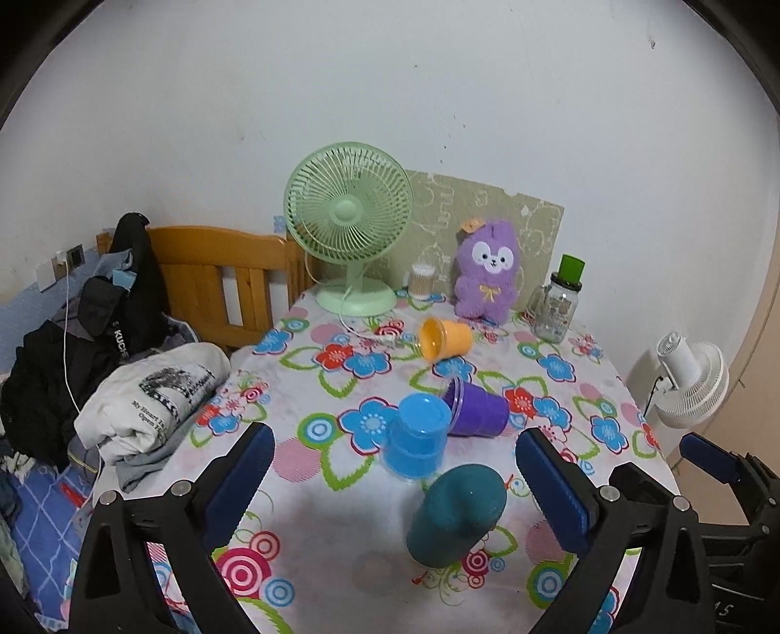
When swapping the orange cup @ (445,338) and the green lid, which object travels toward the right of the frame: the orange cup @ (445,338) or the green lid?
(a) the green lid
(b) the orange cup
(b)
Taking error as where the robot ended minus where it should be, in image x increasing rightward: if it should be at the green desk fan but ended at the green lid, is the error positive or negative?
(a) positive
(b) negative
(a)
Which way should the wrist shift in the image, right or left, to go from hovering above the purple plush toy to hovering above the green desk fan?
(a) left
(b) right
(a)
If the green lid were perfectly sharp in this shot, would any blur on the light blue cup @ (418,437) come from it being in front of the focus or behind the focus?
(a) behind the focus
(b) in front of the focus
(b)
